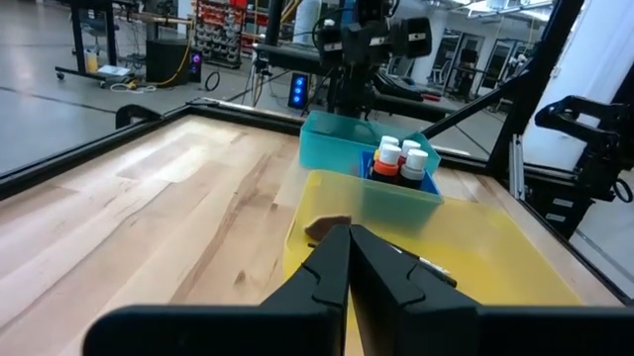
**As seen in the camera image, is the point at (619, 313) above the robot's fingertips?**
no

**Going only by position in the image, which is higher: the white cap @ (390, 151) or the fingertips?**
the white cap @ (390, 151)

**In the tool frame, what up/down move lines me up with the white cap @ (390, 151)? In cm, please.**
5.7 cm down

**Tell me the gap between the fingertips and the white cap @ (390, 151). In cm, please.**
34.7 cm

